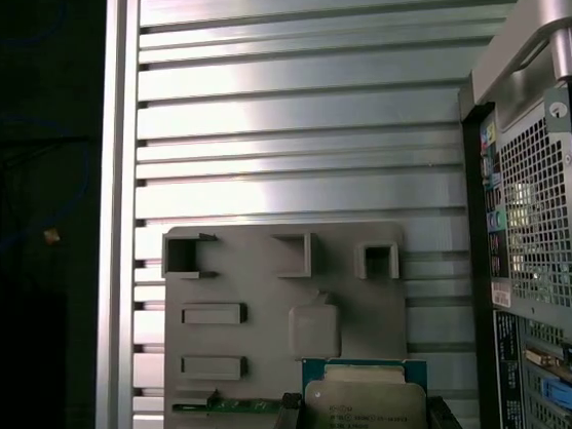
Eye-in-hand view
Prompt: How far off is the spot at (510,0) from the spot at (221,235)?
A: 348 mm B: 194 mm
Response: A: 348 mm

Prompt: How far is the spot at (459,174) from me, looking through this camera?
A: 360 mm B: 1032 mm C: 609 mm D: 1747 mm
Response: A: 360 mm

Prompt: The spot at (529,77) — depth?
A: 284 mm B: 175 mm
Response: A: 284 mm

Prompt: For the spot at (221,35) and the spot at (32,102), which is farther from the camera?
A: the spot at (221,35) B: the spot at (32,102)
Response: B: the spot at (32,102)

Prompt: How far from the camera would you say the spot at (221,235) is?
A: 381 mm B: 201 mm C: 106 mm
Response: A: 381 mm

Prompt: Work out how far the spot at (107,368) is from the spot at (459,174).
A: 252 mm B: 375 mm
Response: B: 375 mm

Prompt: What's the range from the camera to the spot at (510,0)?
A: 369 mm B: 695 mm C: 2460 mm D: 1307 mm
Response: A: 369 mm

